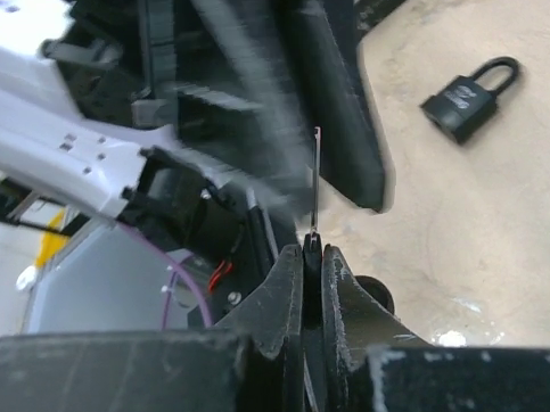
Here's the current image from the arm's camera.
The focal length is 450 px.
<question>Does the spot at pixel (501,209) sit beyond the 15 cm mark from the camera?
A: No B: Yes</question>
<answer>B</answer>
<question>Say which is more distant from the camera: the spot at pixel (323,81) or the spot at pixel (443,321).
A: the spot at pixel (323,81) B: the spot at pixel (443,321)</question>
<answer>B</answer>
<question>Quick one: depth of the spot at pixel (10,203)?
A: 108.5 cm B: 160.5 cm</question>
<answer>B</answer>
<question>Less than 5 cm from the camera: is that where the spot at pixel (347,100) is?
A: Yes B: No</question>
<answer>B</answer>
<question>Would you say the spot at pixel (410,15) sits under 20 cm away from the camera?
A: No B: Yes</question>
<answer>A</answer>
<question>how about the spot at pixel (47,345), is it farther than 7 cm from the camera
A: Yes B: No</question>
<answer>B</answer>
